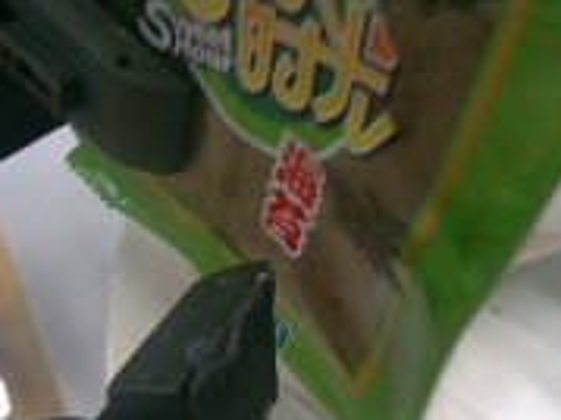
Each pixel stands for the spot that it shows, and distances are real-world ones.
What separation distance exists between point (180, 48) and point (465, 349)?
175 mm

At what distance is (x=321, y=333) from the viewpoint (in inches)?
3.96

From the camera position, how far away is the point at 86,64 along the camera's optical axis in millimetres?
104

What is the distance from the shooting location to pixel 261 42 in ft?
0.282

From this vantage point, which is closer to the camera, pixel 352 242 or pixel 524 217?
pixel 524 217

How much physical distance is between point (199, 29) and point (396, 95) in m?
0.034

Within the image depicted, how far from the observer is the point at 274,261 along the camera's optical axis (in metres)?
0.103

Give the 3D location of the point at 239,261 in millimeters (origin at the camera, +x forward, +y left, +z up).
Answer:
(117, 6, -9)

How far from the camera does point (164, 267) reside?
205mm

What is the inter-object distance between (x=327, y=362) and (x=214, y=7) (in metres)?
0.053

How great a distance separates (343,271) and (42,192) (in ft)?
1.291

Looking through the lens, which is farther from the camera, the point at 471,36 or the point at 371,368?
the point at 371,368

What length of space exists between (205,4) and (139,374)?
1.84 inches

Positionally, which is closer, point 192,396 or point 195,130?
point 192,396

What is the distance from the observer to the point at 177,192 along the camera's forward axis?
12.9 centimetres

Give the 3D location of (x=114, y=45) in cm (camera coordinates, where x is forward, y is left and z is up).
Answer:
(10.3, 2.2, 2.2)

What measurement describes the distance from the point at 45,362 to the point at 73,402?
3.8 centimetres

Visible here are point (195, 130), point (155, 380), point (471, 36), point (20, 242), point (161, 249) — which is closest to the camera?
point (471, 36)

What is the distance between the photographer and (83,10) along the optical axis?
0.345 feet

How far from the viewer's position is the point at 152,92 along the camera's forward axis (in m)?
0.101

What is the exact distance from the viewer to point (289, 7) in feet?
0.262

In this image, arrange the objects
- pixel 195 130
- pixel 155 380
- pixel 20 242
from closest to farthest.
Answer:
pixel 155 380 < pixel 195 130 < pixel 20 242

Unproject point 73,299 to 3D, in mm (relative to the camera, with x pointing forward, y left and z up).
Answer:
(366, 102, -46)
